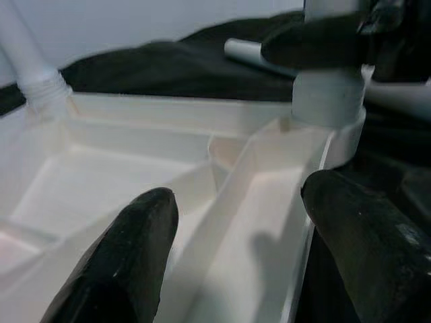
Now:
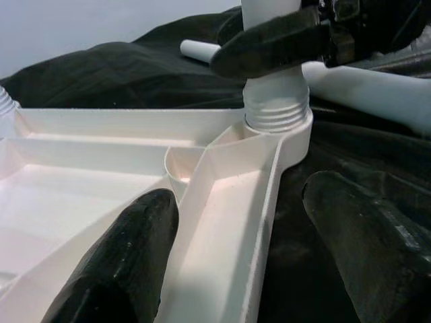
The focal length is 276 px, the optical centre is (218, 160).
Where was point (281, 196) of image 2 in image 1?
hidden
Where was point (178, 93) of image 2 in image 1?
[220, 92]
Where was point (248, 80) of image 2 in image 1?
[299, 74]
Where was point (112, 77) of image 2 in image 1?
[158, 72]
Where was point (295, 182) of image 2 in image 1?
hidden
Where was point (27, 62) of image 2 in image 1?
[82, 55]
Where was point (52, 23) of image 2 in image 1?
[107, 20]
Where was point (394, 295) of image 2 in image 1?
on the gripper
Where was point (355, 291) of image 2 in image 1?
on the gripper
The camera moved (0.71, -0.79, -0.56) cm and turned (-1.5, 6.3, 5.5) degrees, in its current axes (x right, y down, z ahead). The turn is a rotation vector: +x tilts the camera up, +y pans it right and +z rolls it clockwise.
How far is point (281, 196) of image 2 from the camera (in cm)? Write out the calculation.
Same point in image 1: hidden, so can't triangulate
Depth by eye ≈ 20.1 cm
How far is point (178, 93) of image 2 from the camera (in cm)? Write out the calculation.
Same point in image 1: (220, 92)
Lens distortion: small
Without the rotation = (220, 92) rotated by (1.5, -6.3, -5.5) degrees = (183, 85)
Disparity in y = 85 - 93 = -8 px, too small to triangulate
Depth by eye ≈ 32.3 cm
